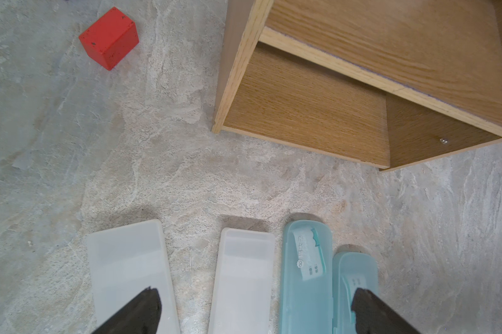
Operator: Question for the scene: gripper goes 10 cm ahead in its facing direction — is the red block still beyond it? Return a boolean.
Robot: true
Operator: Can you see if the red block is left of the fingertips? Return a boolean.
Robot: true
Operator: To have my jaws aim straight at the red block, which way in my camera view: up or down?
Robot: up
